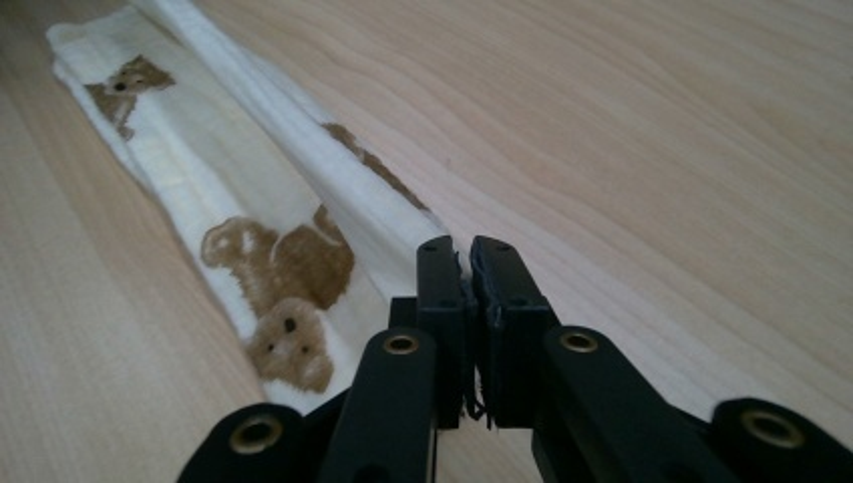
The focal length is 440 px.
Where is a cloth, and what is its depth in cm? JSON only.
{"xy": [302, 226], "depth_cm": 18.2}
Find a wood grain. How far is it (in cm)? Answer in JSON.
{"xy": [616, 133], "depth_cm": 20.9}
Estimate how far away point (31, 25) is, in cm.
27.3
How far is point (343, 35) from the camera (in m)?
0.257
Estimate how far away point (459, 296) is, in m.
0.079
